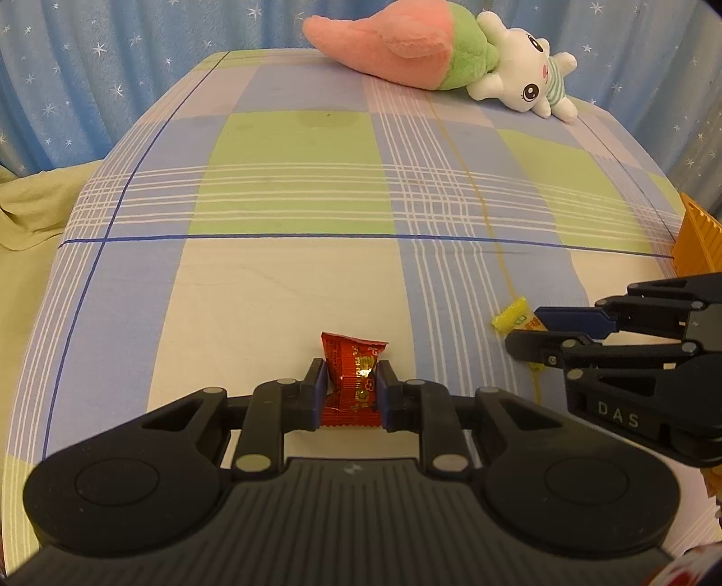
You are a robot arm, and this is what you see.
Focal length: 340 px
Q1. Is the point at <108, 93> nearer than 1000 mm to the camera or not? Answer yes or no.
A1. yes

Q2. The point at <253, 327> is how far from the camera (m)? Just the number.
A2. 0.187

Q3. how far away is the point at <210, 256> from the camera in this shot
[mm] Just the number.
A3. 211

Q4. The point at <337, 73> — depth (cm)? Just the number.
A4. 38.7

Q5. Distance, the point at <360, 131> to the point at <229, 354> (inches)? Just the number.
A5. 9.4

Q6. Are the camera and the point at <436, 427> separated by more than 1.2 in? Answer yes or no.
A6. yes

